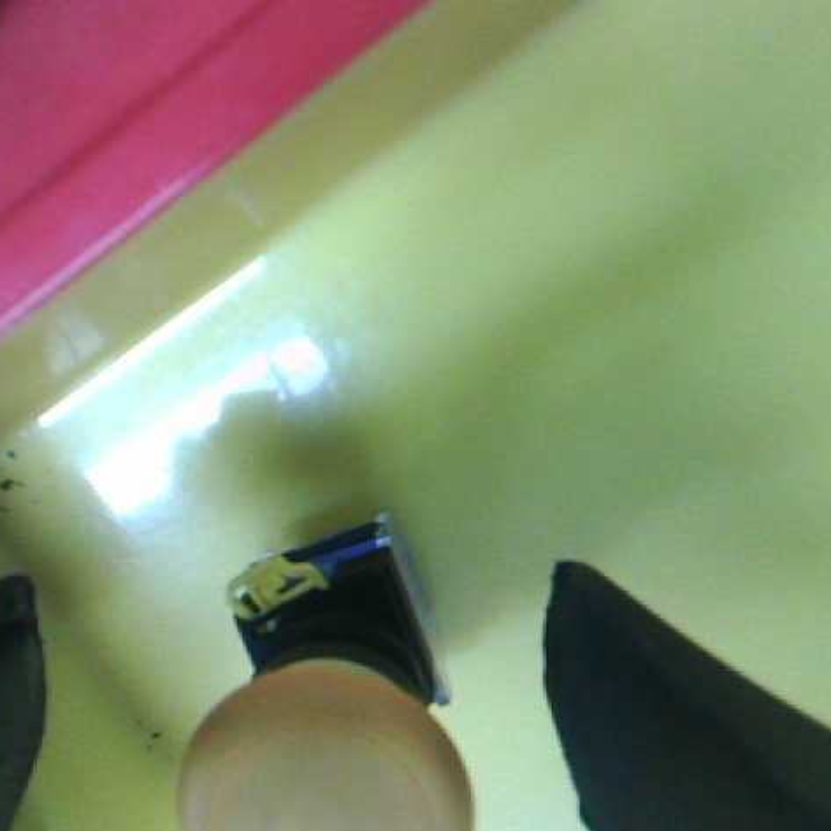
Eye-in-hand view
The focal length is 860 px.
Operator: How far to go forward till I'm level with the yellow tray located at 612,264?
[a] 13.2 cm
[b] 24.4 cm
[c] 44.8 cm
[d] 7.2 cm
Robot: d
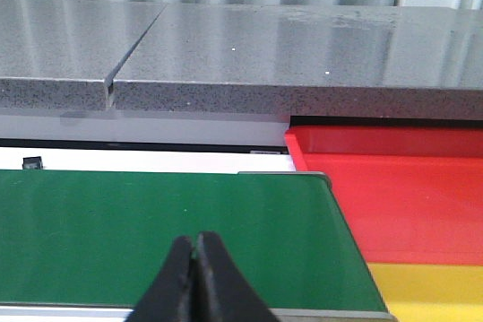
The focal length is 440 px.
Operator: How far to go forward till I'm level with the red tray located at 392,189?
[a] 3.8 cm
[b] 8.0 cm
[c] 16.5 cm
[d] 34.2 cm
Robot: d
